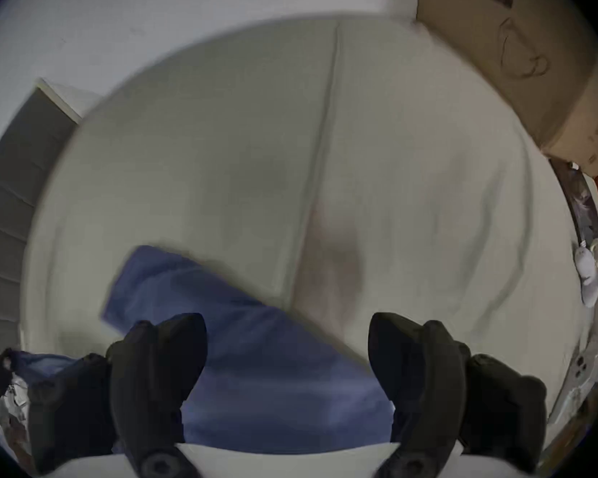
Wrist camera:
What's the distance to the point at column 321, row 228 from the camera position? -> Looks like 141 mm.
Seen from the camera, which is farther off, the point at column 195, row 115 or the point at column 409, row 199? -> That would be the point at column 195, row 115.
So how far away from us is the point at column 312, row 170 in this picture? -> It's about 154 mm away.
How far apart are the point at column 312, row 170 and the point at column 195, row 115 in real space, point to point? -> Somewhere around 168 mm.
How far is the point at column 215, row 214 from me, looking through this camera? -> The camera is 154 mm from the point at column 215, row 214.
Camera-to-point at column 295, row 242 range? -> Roughly 141 mm.
